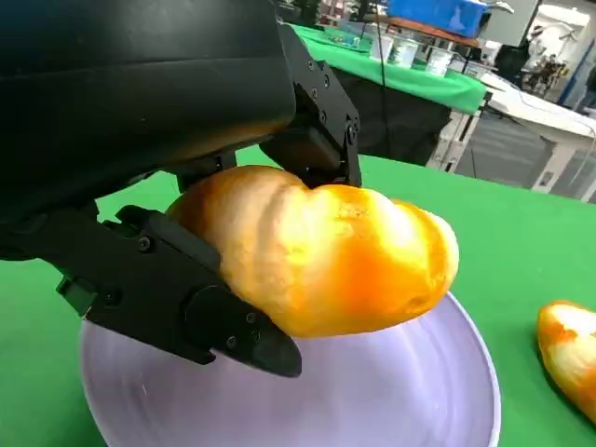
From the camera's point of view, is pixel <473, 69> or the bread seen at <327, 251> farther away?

The more distant is pixel <473, 69>.

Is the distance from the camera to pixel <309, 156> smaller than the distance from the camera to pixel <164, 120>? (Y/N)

N.

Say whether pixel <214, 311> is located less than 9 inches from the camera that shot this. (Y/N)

Y.

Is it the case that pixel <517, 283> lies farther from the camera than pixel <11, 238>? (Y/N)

Y.

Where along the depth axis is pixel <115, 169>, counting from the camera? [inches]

Somewhere near 2.5 inches.

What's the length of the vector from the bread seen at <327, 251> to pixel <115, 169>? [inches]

I'd say 2.2 inches.

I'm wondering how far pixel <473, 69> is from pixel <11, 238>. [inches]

Just about 52.4 inches.

